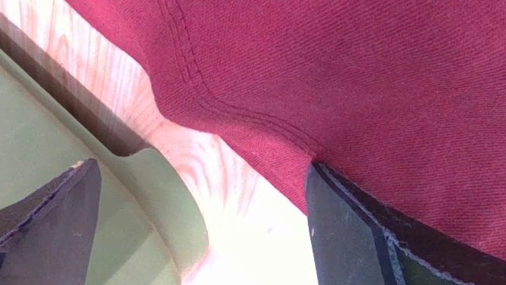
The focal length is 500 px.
Prompt: From the wrist camera view, how far is the red cloth @ (392, 0) from the fingertips (inches)?
Response: 2.9 in in a straight line.

